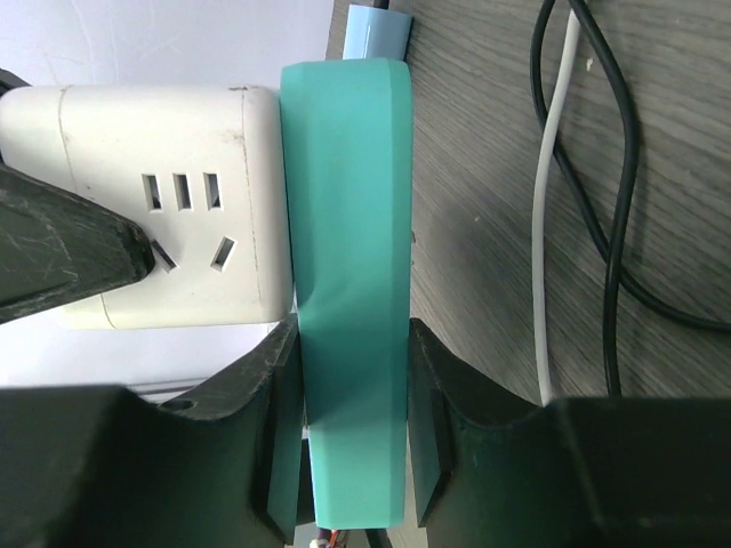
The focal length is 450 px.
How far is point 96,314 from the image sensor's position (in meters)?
0.106

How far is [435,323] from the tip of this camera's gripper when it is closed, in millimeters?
89

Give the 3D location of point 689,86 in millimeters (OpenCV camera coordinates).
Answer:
(81, -47, 111)

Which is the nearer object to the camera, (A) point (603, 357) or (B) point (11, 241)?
(B) point (11, 241)

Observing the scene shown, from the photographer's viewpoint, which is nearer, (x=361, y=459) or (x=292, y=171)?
(x=292, y=171)

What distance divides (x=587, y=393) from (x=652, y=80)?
0.307 feet

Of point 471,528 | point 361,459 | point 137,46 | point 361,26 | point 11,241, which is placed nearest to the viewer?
point 471,528

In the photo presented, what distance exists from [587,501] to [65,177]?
0.107 metres

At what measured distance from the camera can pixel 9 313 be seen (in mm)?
94

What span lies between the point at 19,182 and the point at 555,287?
0.151 metres

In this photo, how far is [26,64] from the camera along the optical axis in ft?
1.273

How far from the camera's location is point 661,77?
0.385 feet

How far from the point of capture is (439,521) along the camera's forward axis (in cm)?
8.1

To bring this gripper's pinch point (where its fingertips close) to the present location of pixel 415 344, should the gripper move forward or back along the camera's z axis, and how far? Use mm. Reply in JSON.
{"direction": "back", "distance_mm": 31}

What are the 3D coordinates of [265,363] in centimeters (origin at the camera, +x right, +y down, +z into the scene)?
(-2.3, 2.0, 9.9)

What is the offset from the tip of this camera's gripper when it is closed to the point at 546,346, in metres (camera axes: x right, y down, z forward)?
(0.066, 0.008, 0.007)

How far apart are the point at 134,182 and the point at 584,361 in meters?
0.138

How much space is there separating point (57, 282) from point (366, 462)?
95 millimetres

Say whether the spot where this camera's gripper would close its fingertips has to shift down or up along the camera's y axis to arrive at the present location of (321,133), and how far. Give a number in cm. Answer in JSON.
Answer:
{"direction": "up", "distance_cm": 5.0}

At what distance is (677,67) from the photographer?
0.113 metres

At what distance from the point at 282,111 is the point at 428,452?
0.081 metres

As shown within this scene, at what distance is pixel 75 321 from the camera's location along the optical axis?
106 millimetres

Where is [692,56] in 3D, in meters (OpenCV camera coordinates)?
(0.081, -0.054, 0.110)

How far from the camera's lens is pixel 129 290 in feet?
0.342

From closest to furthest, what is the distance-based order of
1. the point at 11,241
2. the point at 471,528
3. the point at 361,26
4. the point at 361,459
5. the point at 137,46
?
the point at 471,528 < the point at 11,241 < the point at 361,459 < the point at 361,26 < the point at 137,46

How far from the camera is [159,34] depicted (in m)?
0.404
